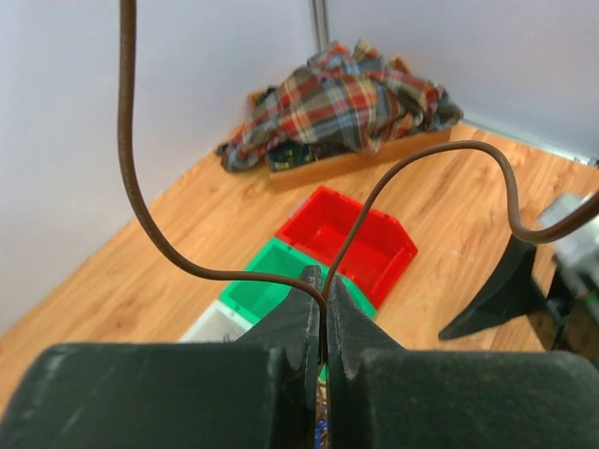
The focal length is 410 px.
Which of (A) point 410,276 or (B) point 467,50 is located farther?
(B) point 467,50

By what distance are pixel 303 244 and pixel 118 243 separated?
1.112 feet

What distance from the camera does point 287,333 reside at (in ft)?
0.282

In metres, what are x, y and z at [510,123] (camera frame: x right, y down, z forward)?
(0.445, -0.214, 0.822)

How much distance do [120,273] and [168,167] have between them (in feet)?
0.719

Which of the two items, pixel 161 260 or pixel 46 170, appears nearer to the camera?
pixel 46 170

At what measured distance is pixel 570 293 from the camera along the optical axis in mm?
280

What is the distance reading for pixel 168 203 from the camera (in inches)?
30.88

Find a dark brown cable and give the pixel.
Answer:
(467, 145)

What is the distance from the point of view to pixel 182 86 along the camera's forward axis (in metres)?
0.739

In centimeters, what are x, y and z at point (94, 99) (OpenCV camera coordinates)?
(-30.7, -18.8, 62.5)

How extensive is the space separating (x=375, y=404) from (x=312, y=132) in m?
0.653

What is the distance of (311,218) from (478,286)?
278 mm

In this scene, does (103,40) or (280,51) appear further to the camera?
(280,51)

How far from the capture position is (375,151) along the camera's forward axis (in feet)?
2.312

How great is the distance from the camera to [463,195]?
2.274 feet

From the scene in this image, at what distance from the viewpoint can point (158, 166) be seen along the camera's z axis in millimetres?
772

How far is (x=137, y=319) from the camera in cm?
64.5
